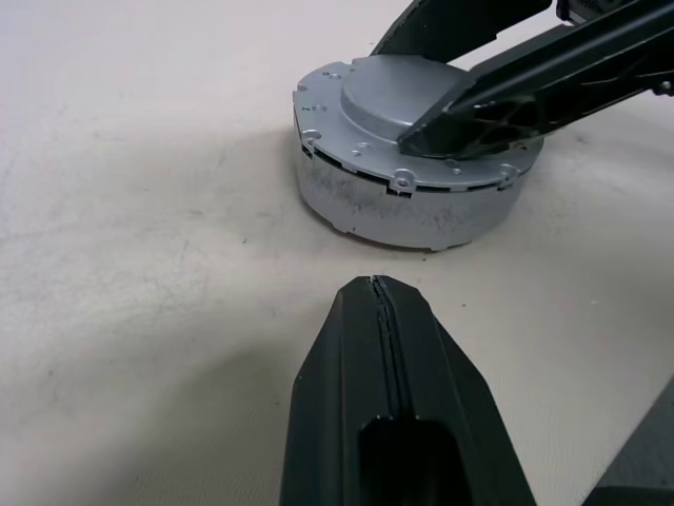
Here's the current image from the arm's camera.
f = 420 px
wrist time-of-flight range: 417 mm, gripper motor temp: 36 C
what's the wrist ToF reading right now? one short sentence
The wrist time-of-flight sensor reads 417 mm.
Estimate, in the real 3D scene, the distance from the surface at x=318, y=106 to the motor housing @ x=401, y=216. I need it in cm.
~4.9 cm
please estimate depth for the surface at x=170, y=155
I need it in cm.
I'd estimate 17.1 cm.
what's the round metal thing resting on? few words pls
a pale, scuffed flat surface
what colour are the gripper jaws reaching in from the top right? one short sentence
The jaws at the top right are black.
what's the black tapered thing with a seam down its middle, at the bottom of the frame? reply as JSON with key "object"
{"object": "closed gripper fingers"}
